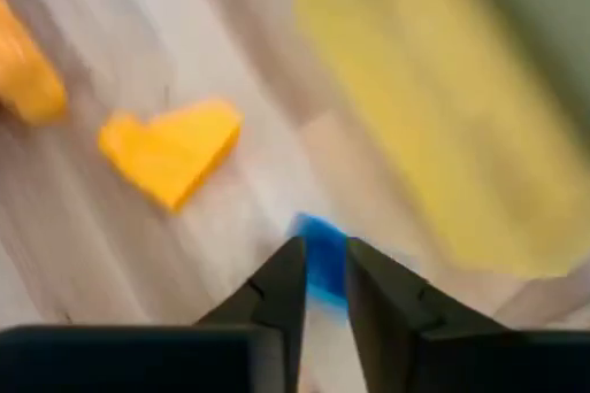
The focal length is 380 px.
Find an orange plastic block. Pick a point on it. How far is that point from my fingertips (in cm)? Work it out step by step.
Where the fingertips would meet: at (326, 251), depth: about 10.9 cm
Orange plastic block: at (165, 152), depth: about 19.7 cm
Forward = object depth - fingertip depth = 19.7 - 10.9 = 8.8 cm
Right of the fingertips: about -7.6 cm
Down from the fingertips: about -3.7 cm
Straight-line distance = sqrt(forward^2 + right^2 + down^2) = sqrt(8.8^2 + (-7.6)^2 + (-3.7)^2) = 12.2 cm
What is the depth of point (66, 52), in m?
0.23
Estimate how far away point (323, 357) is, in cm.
22.2
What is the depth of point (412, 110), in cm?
27.7
